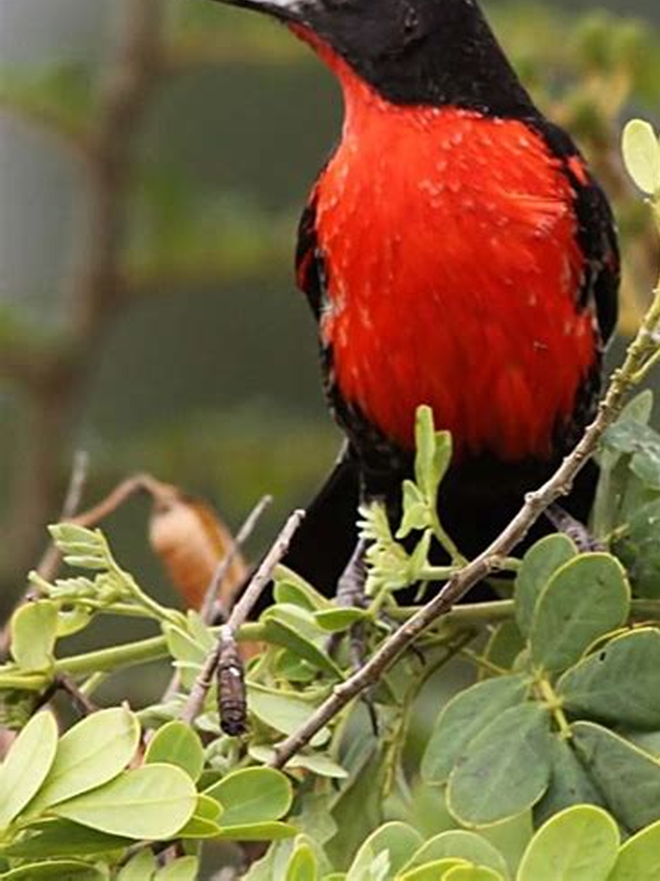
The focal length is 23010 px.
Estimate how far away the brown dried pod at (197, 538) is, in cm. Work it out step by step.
Edge pixels: (155, 480), (229, 606)
Physical size ≈ 2.3 cm
Size in pixels = √((229 - 155)² + (606 - 480)²) = 146 px
Distance from the camera = focal length · physical size / size in pixels = 23010 · 2.3 / 146 = 362.5 cm
